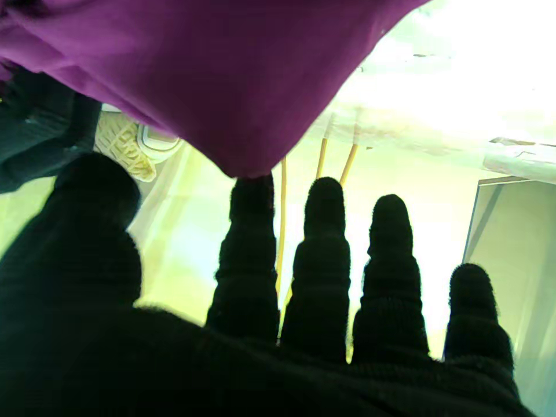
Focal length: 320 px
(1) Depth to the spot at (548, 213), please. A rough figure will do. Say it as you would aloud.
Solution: forty-eight centimetres
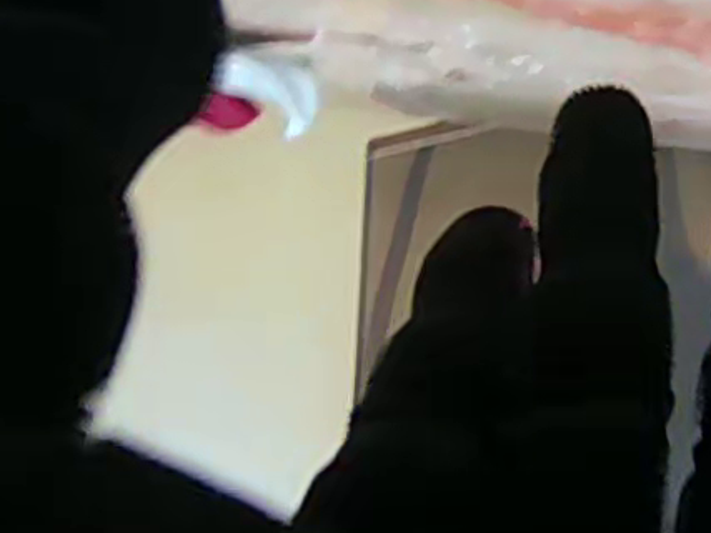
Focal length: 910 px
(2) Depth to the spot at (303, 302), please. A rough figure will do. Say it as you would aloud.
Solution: fifty-eight centimetres
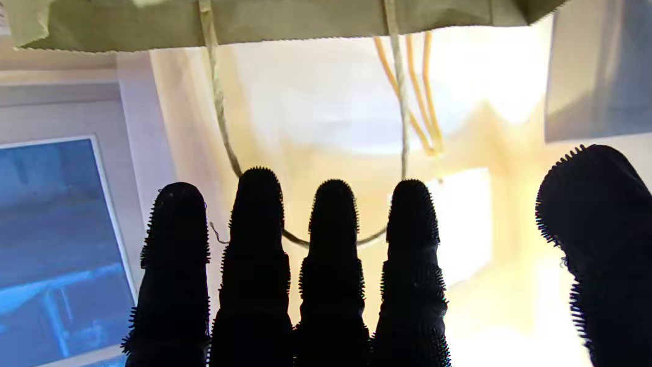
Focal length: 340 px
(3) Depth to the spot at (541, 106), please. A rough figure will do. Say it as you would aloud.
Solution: sixty-six centimetres
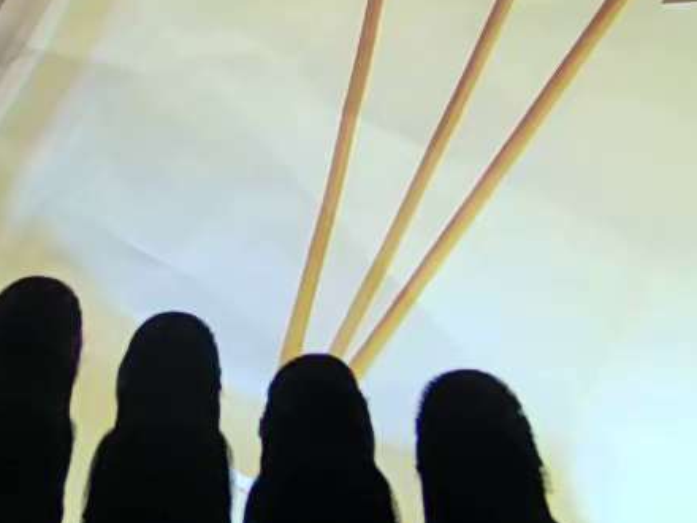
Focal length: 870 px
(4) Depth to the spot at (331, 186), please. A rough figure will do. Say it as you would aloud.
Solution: sixty-six centimetres
